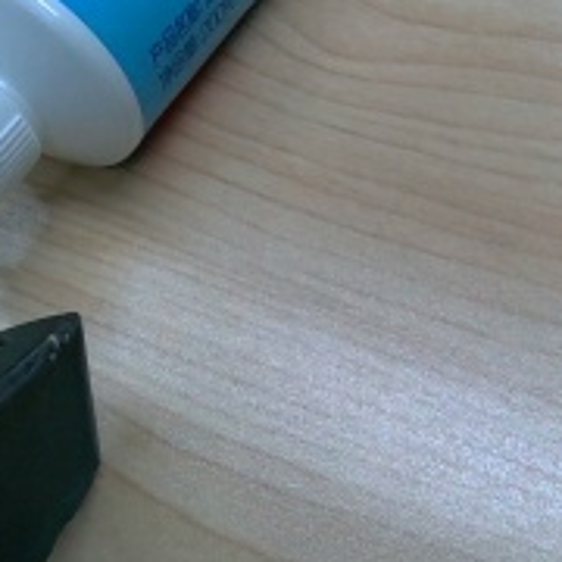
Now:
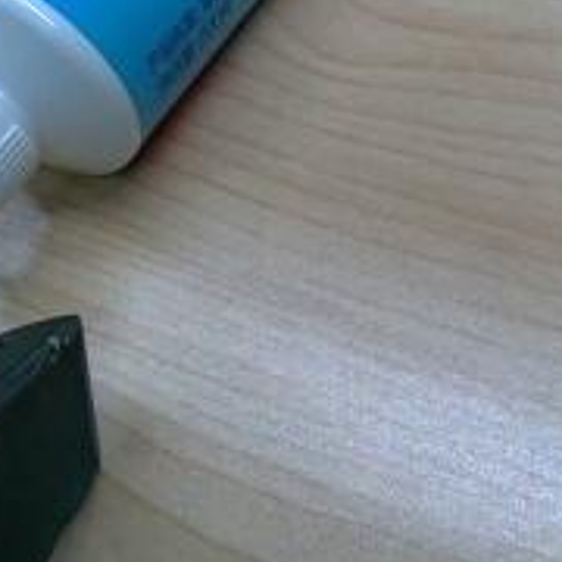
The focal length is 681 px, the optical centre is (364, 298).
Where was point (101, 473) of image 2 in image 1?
[100, 467]
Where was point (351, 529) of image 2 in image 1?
[349, 520]
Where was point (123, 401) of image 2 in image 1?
[123, 391]
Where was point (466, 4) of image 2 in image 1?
[469, 0]
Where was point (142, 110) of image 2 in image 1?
[144, 102]
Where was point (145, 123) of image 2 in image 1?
[147, 115]
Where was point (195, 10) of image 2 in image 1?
[198, 3]
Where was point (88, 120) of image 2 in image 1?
[91, 111]
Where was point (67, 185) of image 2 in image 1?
[68, 177]
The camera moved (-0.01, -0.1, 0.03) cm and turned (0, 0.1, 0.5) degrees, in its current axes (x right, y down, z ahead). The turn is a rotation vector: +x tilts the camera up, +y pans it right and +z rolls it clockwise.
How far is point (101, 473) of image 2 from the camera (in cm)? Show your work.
In image 1: (100, 467)
Lens distortion: small
Without the rotation = (100, 467) rotated by (0, -0.1, -0.5) degrees = (100, 469)
Shift in y = 469 - 473 = -4 px, too small to triangulate
Estimated depth ~ 9.9 cm
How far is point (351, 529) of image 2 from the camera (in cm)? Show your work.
In image 1: (349, 520)
Lens distortion: small
Without the rotation = (349, 520) rotated by (0, -0.1, -0.5) degrees = (350, 520)
Shift in y = 520 - 529 = -9 px, too small to triangulate
Estimated depth ~ 9.5 cm
